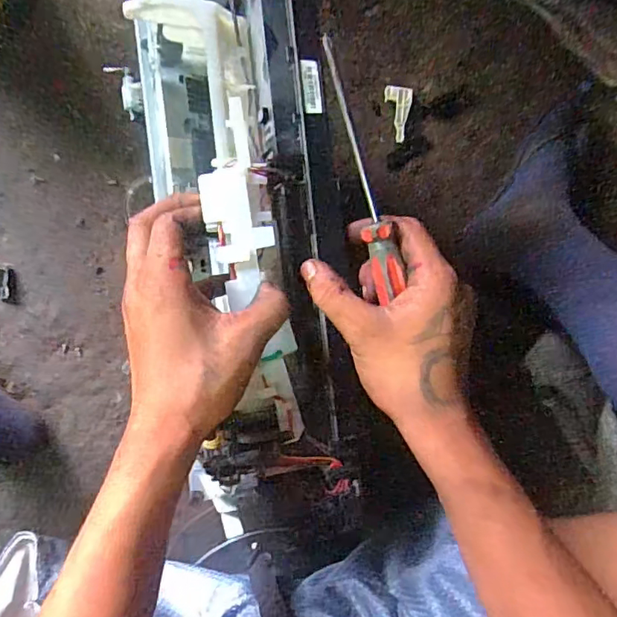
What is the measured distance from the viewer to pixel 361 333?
30.8cm

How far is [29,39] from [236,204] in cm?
49.6

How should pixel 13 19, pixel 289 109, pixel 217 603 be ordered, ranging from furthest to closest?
1. pixel 13 19
2. pixel 217 603
3. pixel 289 109

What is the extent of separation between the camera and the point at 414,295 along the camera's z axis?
310 millimetres

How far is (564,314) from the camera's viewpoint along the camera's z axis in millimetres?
634

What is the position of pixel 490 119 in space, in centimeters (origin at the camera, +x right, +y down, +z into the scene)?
(24.6, -25.6, 71.4)

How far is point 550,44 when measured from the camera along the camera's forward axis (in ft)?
2.261

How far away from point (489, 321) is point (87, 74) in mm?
601

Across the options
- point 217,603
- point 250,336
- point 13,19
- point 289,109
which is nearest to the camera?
point 250,336

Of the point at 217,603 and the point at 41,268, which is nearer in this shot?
the point at 217,603

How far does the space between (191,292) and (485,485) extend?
0.636 feet

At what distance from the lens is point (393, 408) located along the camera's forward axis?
12.10 inches

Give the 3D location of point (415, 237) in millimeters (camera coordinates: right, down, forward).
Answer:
(66, -44, 324)

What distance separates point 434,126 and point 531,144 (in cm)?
12.9

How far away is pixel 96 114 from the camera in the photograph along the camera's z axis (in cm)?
64.3

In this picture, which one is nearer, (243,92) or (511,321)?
(243,92)

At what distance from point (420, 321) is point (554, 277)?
1.344 ft

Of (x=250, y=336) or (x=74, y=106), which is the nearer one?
(x=250, y=336)

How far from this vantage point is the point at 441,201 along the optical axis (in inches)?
28.07

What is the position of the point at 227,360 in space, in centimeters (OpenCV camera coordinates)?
(-4.3, 2.8, 28.0)

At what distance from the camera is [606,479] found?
579mm

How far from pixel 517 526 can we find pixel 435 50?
0.616 meters

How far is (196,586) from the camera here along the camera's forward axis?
43.9 centimetres
